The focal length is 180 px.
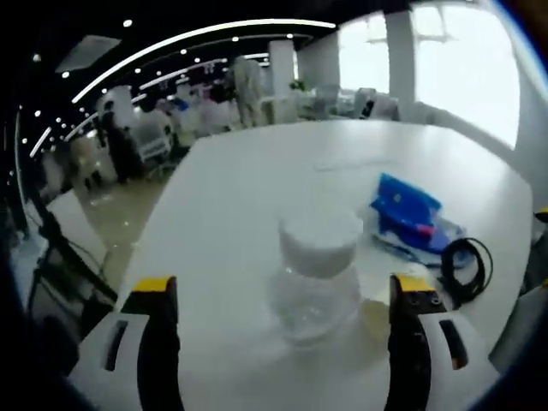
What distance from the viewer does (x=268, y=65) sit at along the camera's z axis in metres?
4.420

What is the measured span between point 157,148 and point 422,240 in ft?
9.393

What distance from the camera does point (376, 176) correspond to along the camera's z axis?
1.399 feet

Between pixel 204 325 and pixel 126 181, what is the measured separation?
145.90 inches

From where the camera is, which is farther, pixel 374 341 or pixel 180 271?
pixel 180 271

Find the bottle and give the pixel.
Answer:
[317, 274]

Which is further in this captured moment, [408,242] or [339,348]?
[408,242]

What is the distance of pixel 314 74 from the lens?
4.521m

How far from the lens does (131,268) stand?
232mm

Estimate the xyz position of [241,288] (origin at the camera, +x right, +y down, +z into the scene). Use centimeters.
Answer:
(-5.3, 11.4, 21.9)

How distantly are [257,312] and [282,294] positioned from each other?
4.0 cm

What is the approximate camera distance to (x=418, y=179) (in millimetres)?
405

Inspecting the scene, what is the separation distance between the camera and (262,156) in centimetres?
57.9

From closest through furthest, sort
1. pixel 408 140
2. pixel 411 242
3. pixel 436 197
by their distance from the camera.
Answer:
pixel 411 242, pixel 436 197, pixel 408 140

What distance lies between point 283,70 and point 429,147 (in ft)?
17.724

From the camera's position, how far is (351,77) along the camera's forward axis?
3268mm

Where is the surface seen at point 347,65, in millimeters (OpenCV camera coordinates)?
(1568, -3245, 3206)

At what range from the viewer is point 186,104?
263.5 cm
